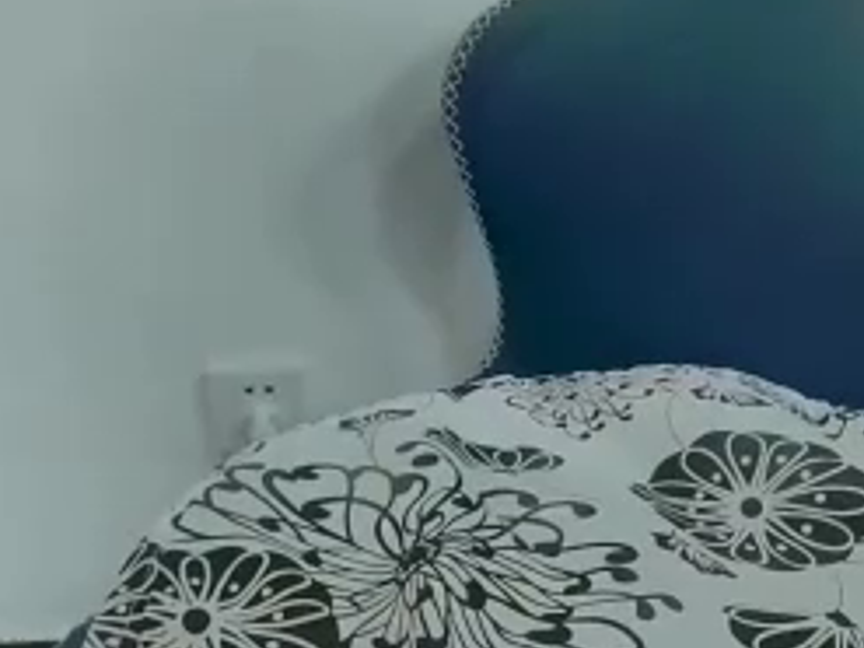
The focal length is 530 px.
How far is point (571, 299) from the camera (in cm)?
36.2
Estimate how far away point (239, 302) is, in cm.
39.9
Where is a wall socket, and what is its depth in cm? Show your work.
Location: (250, 397)
Edges: (204, 409), (302, 409)
Apparent span = 302 - 204 = 98 px
True span ≈ 8.3 cm
Distance = focal length × true span / apparent span = 530 × 8.3 / 98 = 44.9 cm
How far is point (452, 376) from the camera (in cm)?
46.3
